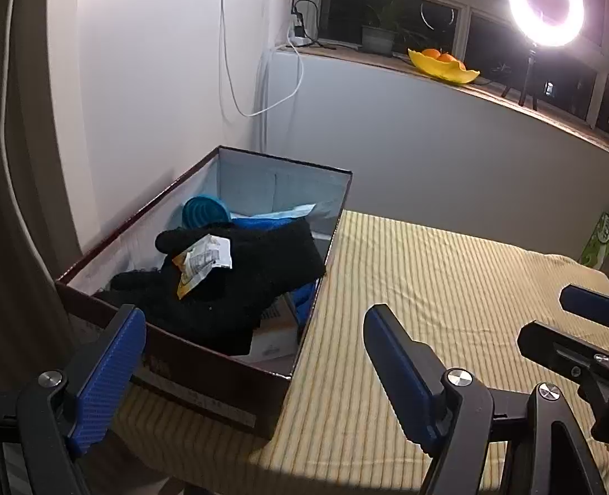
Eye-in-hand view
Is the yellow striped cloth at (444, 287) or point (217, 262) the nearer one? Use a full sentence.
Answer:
Of the yellow striped cloth at (444, 287) and point (217, 262), the lower depth value goes to point (217, 262).
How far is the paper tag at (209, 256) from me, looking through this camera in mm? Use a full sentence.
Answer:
As far as I can tell, the paper tag at (209, 256) is 254 millimetres from the camera.
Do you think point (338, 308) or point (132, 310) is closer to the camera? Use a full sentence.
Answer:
When point (338, 308) and point (132, 310) are compared by distance to the camera, the closer is point (132, 310).
